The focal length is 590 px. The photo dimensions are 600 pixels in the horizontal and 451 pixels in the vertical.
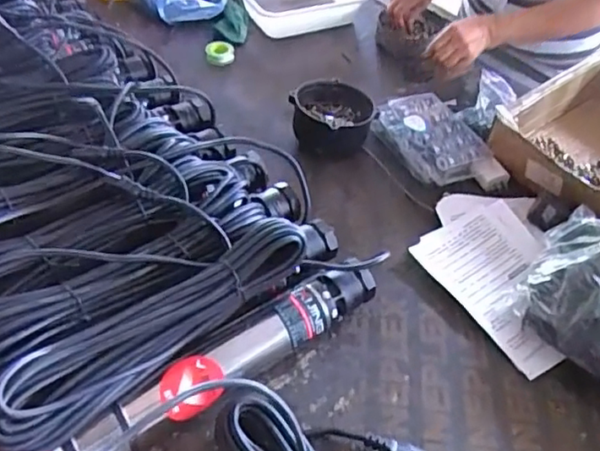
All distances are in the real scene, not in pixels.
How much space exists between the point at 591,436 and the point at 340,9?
89.6 centimetres

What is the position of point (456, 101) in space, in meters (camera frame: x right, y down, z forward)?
(0.295, -0.232, 1.088)

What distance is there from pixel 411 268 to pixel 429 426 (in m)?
0.22

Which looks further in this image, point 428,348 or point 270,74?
point 270,74

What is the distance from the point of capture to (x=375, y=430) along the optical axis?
2.106ft

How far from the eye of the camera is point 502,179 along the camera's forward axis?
2.912 ft

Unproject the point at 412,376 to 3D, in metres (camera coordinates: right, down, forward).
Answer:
(0.129, 0.171, 0.682)

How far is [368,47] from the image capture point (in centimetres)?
120.4

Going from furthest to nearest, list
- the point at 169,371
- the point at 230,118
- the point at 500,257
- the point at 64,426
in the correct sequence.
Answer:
the point at 230,118, the point at 500,257, the point at 169,371, the point at 64,426

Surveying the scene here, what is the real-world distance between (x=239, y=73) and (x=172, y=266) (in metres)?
0.60

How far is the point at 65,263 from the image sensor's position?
2.083ft

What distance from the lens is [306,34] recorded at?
48.30 inches

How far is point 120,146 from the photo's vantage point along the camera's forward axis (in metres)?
0.72

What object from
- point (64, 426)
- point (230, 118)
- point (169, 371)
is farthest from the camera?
point (230, 118)

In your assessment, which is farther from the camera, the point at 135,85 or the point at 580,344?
the point at 135,85

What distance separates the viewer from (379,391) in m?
0.67

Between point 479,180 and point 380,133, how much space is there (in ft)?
0.62

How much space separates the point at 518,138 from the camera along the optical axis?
34.33 inches

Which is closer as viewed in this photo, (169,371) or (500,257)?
(169,371)

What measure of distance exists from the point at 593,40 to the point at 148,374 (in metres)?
1.12

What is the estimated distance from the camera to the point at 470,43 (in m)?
1.01

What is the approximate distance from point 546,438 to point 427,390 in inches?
5.32

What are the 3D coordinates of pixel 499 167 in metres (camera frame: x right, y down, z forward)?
(0.305, -0.088, 0.889)
